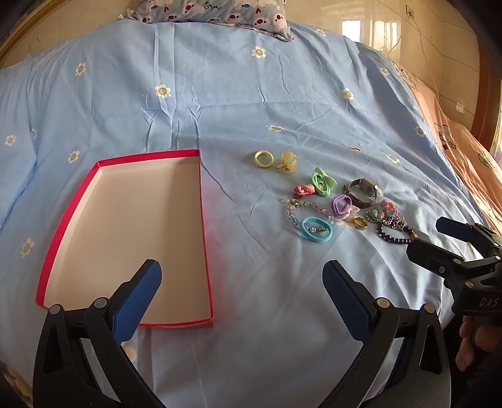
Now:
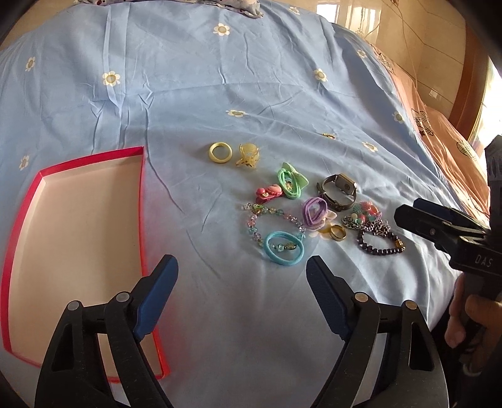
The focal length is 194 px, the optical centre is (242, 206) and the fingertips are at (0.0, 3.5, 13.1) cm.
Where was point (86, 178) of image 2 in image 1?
[146, 171]
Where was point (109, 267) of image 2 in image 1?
[170, 239]
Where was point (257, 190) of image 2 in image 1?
[295, 187]
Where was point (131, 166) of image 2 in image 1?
[189, 165]
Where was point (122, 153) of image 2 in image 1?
[180, 154]
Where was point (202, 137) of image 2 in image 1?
[247, 146]
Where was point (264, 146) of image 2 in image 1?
[300, 156]
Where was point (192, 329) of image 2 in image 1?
[239, 288]
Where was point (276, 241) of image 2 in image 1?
[310, 225]
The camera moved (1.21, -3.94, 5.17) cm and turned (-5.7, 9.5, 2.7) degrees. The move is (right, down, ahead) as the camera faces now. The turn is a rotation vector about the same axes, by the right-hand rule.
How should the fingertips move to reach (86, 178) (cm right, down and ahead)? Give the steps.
In image 1: (146, 171)
Lens distortion: too large to triangulate
Estimated depth ~ 22.5 cm
Right of the camera ~ -23.9 cm
Down from the camera ~ -4.3 cm
Offset = (right, down, depth) - fingertips = (-23.9, -4.3, 22.5) - (0.0, 3.5, 13.1) = (-23.9, -7.8, 9.4) cm
Between the fingers? no
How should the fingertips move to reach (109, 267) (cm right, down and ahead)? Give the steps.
In image 1: (170, 239)
Lens distortion: too large to triangulate
Estimated depth ~ 15.6 cm
Right of the camera ~ -13.5 cm
Down from the camera ~ 6.2 cm
Offset = (right, down, depth) - fingertips = (-13.5, 6.2, 15.6) - (0.0, 3.5, 13.1) = (-13.5, 2.7, 2.5) cm
Between the fingers? no
